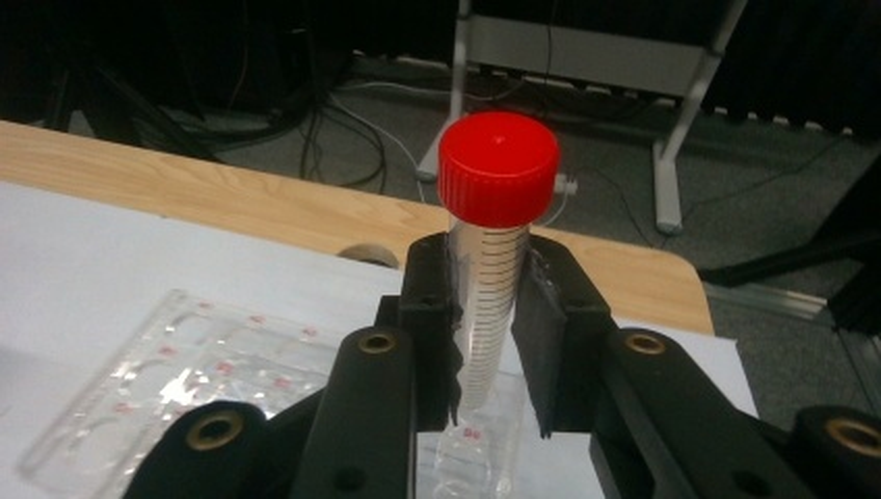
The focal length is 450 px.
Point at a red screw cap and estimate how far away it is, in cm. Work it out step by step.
Location: (499, 150)
Endpoints: (439, 170), (555, 170)
Apparent size = 555 - 439 = 116 px
Real size ≈ 1.8 cm
Depth = focal length × real size / apparent size = 450 × 1.8 / 116 = 7.0 cm
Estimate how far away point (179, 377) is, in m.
0.171
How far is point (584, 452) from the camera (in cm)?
22.7
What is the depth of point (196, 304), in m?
0.194
